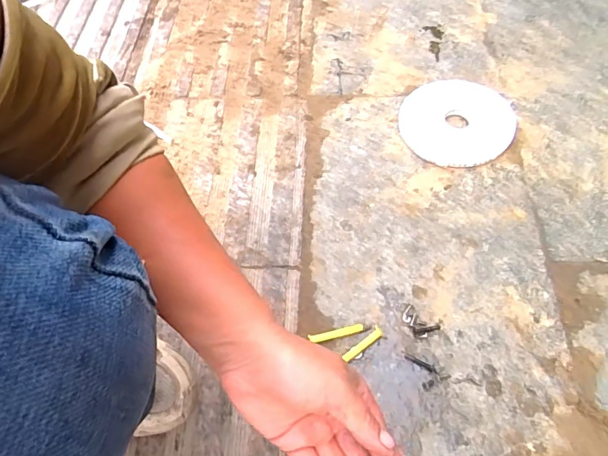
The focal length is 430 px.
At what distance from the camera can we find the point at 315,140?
2.203 feet

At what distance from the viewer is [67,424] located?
0.135 metres

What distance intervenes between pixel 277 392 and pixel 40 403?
6.37 inches

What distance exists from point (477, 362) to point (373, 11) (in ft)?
2.168

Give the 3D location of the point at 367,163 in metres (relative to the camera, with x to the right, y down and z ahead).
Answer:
(0.094, -0.095, 0.646)

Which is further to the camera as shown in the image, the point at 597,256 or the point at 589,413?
the point at 597,256

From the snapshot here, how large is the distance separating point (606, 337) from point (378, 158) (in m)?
0.363

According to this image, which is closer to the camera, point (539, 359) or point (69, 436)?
point (69, 436)

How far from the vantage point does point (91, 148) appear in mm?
281

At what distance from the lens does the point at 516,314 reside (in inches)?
20.48

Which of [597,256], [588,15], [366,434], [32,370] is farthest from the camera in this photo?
[588,15]

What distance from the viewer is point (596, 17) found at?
0.807 m

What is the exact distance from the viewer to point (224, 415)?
0.479 meters

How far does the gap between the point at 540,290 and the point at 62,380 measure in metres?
0.545

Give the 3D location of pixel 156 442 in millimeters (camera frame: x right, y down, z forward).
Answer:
(-158, 230, 465)

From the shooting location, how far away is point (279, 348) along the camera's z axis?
0.907ft

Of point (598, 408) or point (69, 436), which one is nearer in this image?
point (69, 436)

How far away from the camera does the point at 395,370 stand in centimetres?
49.5

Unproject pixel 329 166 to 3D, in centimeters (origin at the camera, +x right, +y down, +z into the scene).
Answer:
(3.7, -9.1, 64.6)

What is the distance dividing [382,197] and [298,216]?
0.123 meters

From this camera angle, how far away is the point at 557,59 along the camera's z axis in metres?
0.747

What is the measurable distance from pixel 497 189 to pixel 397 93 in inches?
9.02

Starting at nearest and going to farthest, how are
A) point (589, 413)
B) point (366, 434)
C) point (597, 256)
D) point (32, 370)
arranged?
point (32, 370), point (366, 434), point (589, 413), point (597, 256)
